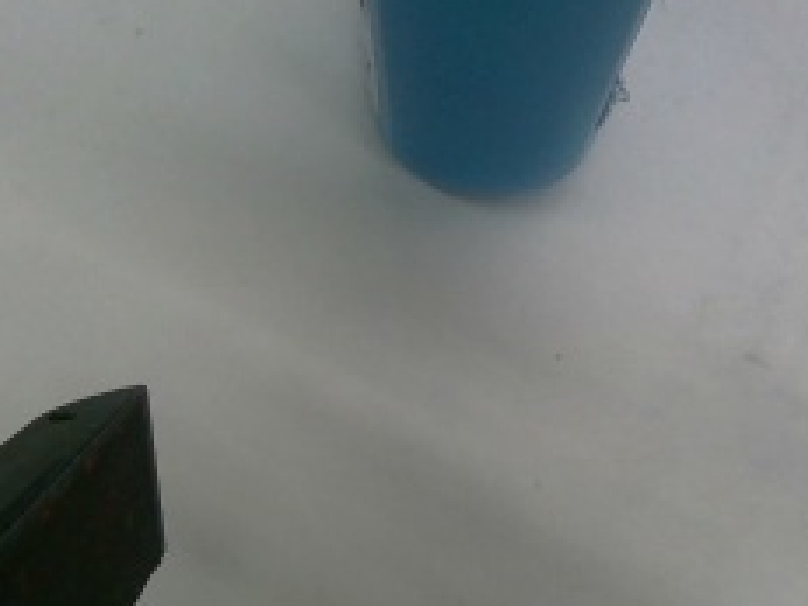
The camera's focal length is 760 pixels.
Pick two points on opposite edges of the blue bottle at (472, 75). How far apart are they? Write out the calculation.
Real size ≈ 3.7 cm
Edge pixels: (376, 75), (617, 75)
Apparent size = 617 - 376 = 241 px
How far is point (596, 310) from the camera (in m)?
0.152
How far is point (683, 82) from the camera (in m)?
0.160
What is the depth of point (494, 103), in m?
0.114
